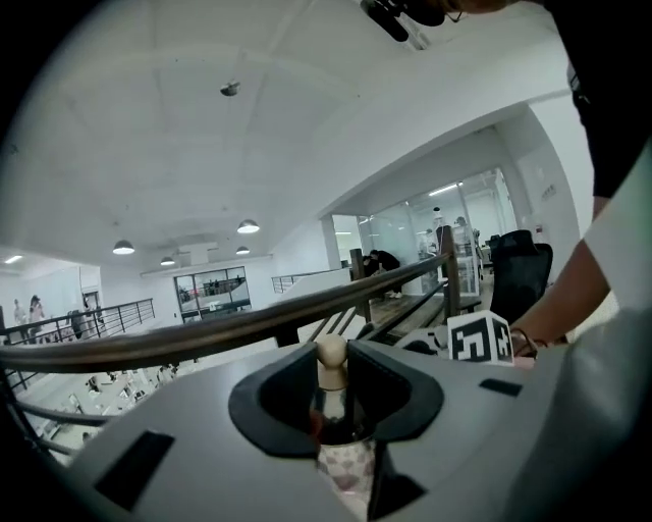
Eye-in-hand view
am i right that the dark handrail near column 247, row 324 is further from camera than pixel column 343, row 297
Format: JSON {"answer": false}
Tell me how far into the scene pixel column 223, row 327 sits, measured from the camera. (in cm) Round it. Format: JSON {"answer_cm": 28}
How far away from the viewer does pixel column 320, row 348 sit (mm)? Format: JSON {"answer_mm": 101}
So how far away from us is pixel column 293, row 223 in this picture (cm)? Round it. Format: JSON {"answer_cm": 375}
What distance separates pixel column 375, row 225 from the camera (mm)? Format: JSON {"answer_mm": 4260}
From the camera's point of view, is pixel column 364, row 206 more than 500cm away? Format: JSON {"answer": false}
